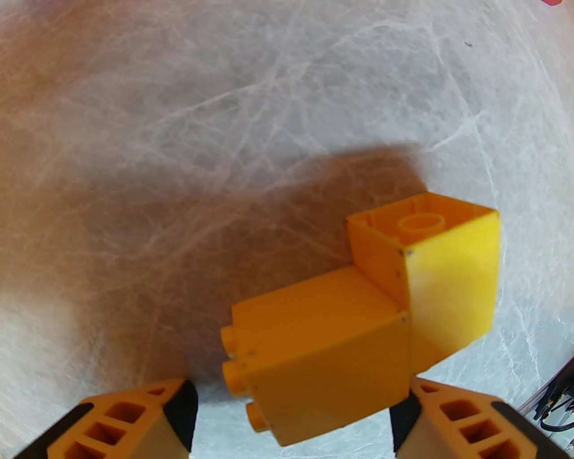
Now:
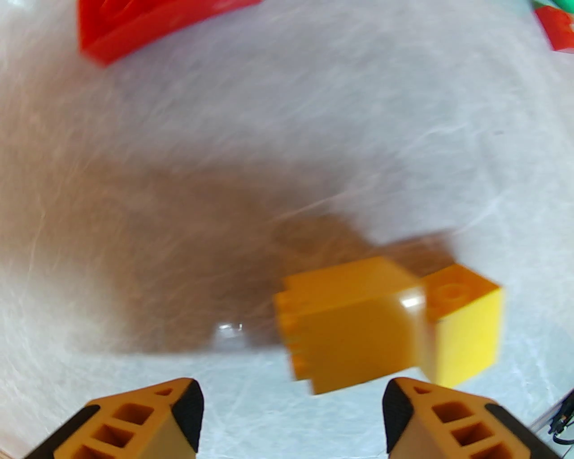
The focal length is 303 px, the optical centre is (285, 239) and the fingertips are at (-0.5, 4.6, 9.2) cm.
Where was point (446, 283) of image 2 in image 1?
[415, 213]
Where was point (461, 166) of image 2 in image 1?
[425, 69]
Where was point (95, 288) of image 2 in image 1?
out of view
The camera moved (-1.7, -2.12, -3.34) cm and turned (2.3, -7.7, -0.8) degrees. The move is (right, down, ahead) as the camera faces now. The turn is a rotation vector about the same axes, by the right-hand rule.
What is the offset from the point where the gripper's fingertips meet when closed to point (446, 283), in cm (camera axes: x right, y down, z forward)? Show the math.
Same point in image 1: (415, 213)
Lens distortion: too large to triangulate
Depth by eye ~ 10.3 cm
Right of the camera ~ 6.2 cm
Down from the camera ~ 1.7 cm
From the fingertips = (right, down, depth) - fingertips = (6.2, 1.7, 10.3) - (-0.5, 4.6, 9.2) = (6.7, -2.9, 1.1) cm
Is that point where the fingertips would close? no
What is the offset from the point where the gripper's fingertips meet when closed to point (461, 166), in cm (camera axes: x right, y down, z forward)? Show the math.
Same point in image 1: (425, 69)
Lens distortion: too large to triangulate
Depth by eye ~ 10.6 cm
Right of the camera ~ 7.3 cm
Down from the camera ~ -3.1 cm
From the fingertips = (right, down, depth) - fingertips = (7.3, -3.1, 10.6) - (-0.5, 4.6, 9.2) = (7.8, -7.7, 1.4) cm
Is that point where the fingertips would close? no
